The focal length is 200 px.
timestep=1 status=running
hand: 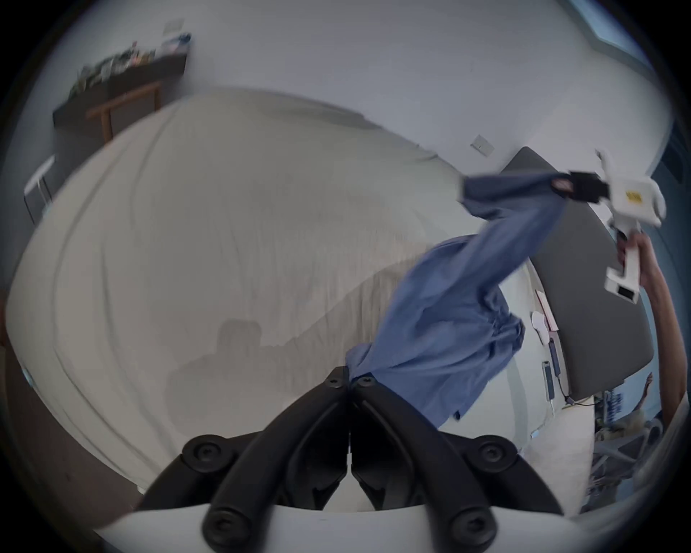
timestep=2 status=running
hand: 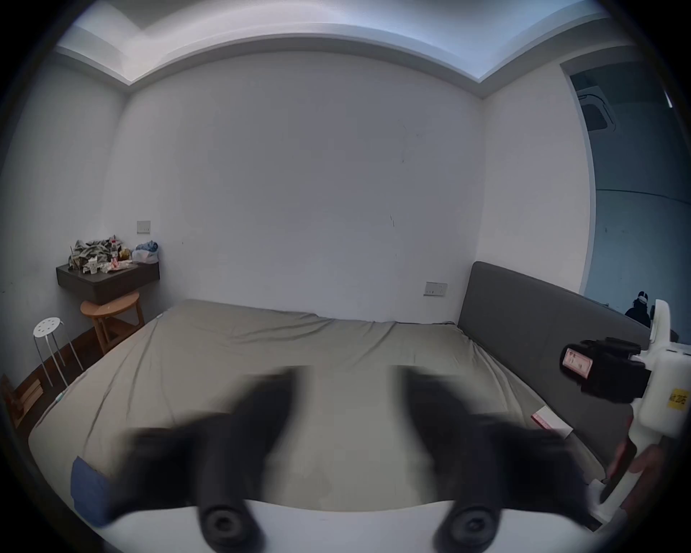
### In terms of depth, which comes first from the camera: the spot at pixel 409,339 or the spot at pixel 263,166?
The spot at pixel 263,166

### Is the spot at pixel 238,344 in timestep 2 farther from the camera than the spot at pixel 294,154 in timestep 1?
Yes

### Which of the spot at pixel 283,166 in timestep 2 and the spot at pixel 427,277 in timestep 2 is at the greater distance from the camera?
The spot at pixel 427,277 in timestep 2

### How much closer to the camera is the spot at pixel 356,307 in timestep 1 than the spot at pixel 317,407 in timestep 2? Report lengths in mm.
259 mm

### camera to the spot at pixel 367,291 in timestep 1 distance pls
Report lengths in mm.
Around 368 mm

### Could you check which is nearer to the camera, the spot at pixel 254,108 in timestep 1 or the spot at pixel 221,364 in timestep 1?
The spot at pixel 221,364 in timestep 1

